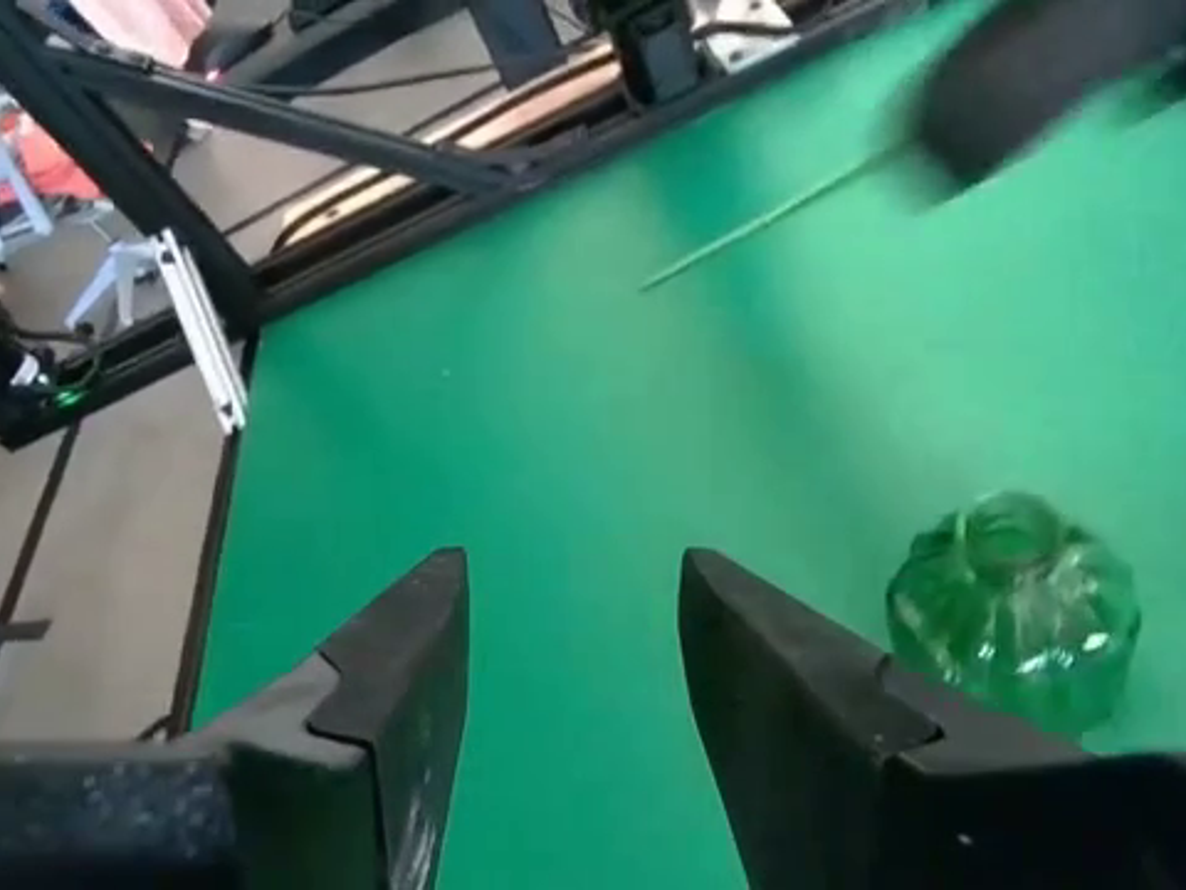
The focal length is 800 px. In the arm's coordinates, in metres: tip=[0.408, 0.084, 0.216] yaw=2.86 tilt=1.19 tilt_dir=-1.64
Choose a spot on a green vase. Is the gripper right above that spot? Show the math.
Green vase: at (1006, 606)
Going straight down, the gripper lands: below the picture
Gap right in the picture ≈ 0.071 m
Gap up in the picture ≈ 0.063 m
Picture right, in the arm's axes = (cos(yaw), sin(yaw)) = (cos(2.86), sin(2.86)) = (-0.961, 0.278)
Picture up, in the arm's axes = (-sin(yaw), cos(yaw)) = (-0.278, -0.961)
Move = gap right × picture right + gap up × picture up = 0.071 × (-0.961, 0.278) + 0.063 × (-0.278, -0.961) = (-0.086, -0.041) m
Target = tip + move = (0.408, 0.084) + (-0.086, -0.041) = (0.322, 0.043) m
Length of the move = √((-0.086)² + (-0.041)²) = 0.095 m
Lined up (within 0.02 m)? 0.095 ≥ 0.02, so no
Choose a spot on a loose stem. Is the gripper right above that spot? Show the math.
Loose stem: at (762, 223)
Going straight down, the gripper lands: below the picture
Gap right in the picture ≈ 0.056 m
Gap up in the picture ≈ 0.350 m
Picture right, in the arm's axes = (cos(yaw), sin(yaw)) = (cos(2.86), sin(2.86)) = (-0.961, 0.278)
Picture up, in the arm's axes = (-sin(yaw), cos(yaw)) = (-0.278, -0.961)
Move = gap right × picture right + gap up × picture up = 0.056 × (-0.961, 0.278) + 0.350 × (-0.278, -0.961) = (-0.151, -0.321) m
Target = tip + move = (0.408, 0.084) + (-0.151, -0.321) = (0.257, -0.237) m
Length of the move = √((-0.151)² + (-0.321)²) = 0.355 m
Lined up (within 0.02 m)? 0.355 ≥ 0.02, so no
